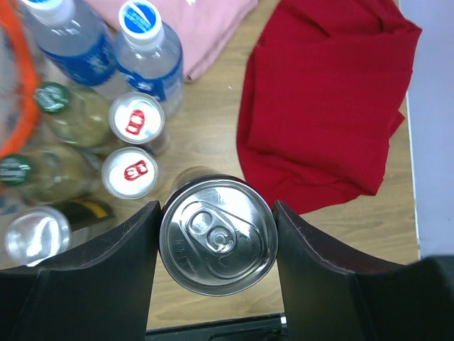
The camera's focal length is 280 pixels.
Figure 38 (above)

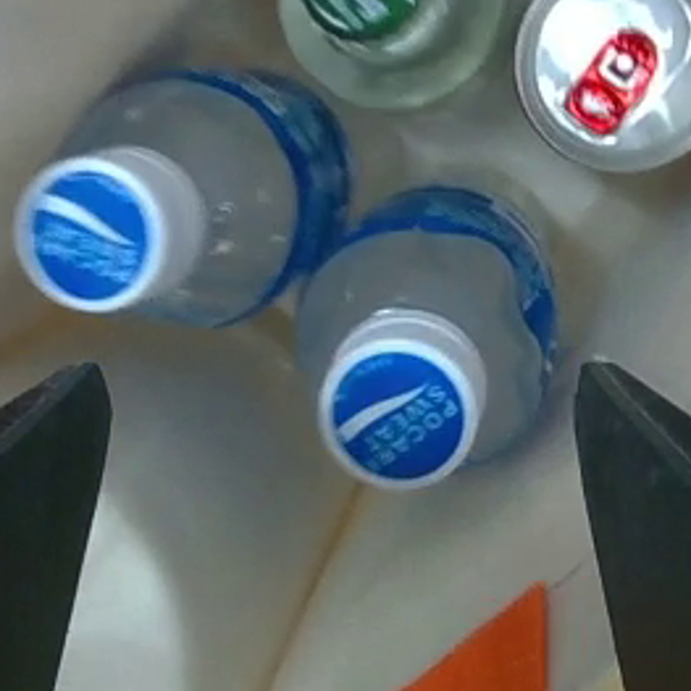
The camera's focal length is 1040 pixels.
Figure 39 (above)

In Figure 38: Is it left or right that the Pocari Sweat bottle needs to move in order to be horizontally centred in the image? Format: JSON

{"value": "right"}

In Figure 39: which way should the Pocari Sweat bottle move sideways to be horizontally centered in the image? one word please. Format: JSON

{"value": "right"}

